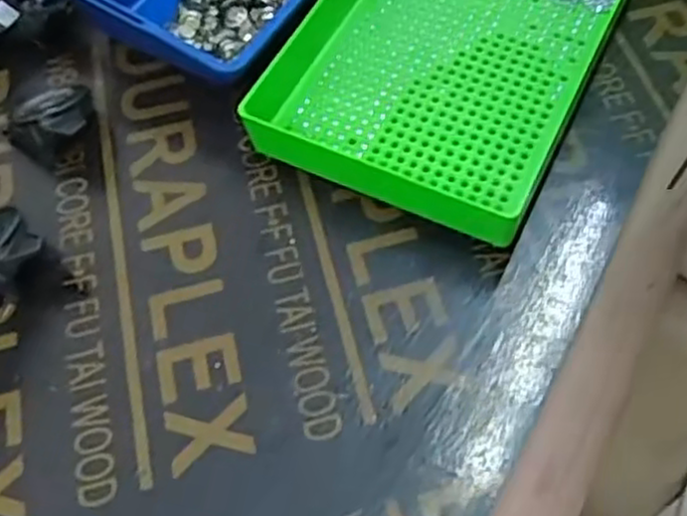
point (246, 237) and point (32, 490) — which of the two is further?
point (246, 237)

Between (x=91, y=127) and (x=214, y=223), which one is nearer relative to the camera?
(x=214, y=223)

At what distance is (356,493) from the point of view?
0.316 metres

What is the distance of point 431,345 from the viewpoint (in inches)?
13.60

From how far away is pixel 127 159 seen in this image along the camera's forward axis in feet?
1.361

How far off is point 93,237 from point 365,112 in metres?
0.153

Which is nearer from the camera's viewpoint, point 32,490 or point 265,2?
point 32,490

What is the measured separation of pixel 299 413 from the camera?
33.7 centimetres

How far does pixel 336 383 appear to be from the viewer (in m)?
0.340

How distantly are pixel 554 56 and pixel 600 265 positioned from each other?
124 mm

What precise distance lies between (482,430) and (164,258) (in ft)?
0.574

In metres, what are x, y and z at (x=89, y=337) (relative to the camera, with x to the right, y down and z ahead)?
(-0.118, 0.037, 0.363)

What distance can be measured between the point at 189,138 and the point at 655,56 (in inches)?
10.45

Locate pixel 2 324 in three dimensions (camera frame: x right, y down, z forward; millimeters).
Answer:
(-162, 31, 371)

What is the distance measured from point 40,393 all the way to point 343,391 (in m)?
0.138

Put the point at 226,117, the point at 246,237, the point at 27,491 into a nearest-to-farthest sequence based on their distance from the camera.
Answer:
the point at 27,491, the point at 246,237, the point at 226,117

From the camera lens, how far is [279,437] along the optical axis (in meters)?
0.332

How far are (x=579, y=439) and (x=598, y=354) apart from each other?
1.66 inches

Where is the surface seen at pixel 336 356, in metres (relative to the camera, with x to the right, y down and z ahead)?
(-0.003, 0.045, 0.346)

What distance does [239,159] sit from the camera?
1.334 feet

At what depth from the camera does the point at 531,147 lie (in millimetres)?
377

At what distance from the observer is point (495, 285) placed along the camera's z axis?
0.356 meters

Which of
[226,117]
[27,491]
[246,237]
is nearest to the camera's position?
[27,491]
